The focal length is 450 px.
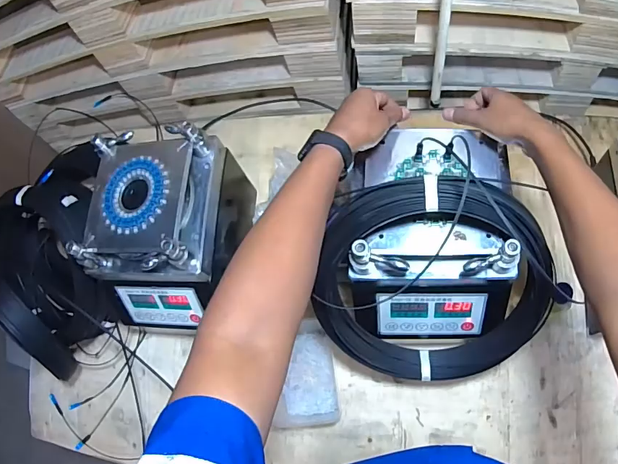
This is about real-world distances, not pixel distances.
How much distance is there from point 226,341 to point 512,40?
0.83 meters

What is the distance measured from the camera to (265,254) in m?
0.37

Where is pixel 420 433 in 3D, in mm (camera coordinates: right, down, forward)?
(177, 345, 689)

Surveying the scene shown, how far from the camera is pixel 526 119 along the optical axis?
0.46 meters

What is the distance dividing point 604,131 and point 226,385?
0.90m

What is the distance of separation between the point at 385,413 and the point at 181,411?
52.4cm

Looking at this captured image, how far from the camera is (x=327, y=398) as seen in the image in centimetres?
72.1

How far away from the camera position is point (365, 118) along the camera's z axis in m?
0.51

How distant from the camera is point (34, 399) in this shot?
0.88 metres

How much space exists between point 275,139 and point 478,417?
2.194ft

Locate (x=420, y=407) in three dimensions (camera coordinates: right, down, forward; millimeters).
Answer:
(180, 302, 706)

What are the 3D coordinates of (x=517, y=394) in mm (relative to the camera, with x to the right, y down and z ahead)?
(348, 285, 672)

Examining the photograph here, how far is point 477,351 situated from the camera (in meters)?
0.61

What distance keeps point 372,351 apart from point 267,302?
12.25 inches

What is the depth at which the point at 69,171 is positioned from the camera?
89.8 centimetres

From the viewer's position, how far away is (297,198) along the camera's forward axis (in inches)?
16.20

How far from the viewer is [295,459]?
0.72 meters
